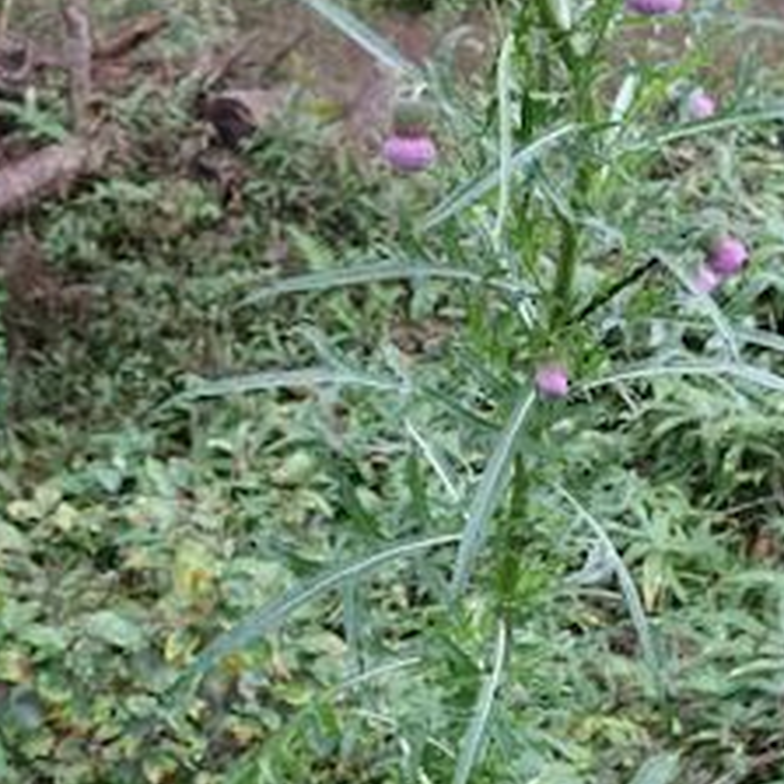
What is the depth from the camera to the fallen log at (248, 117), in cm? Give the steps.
Edges: (201, 104), (292, 101)
Real size parallel to the image plane ≈ 35.4 cm
Apparent size = √((292 - 201)² + (104 - 101)²) = 91 px
Focal length ≈ 1300 px
Distance = focal length · real size / apparent size = 1300 · 35.4 / 91 = 505.7 cm
